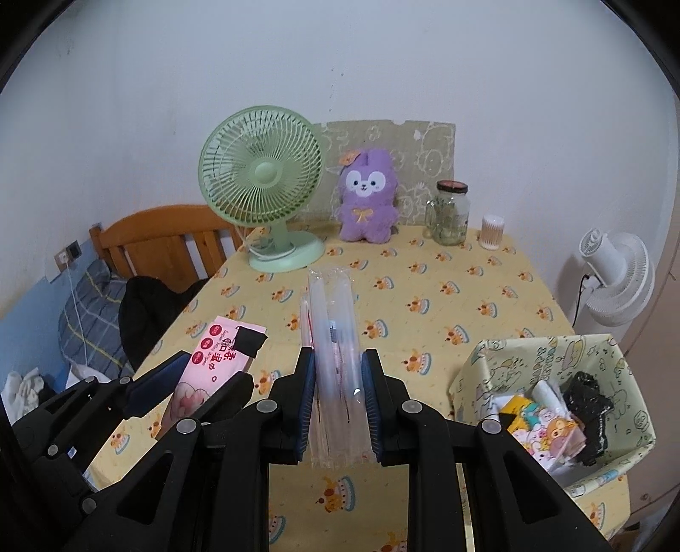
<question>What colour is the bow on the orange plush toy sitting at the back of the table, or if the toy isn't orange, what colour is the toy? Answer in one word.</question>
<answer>Purple</answer>
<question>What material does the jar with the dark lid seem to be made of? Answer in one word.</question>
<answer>Glass</answer>
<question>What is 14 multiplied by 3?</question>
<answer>14 multiplied by 3 is 42.</answer>
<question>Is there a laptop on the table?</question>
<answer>No, there is no laptop on the table.</answer>
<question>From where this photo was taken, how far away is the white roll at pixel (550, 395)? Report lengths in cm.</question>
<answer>18.4</answer>
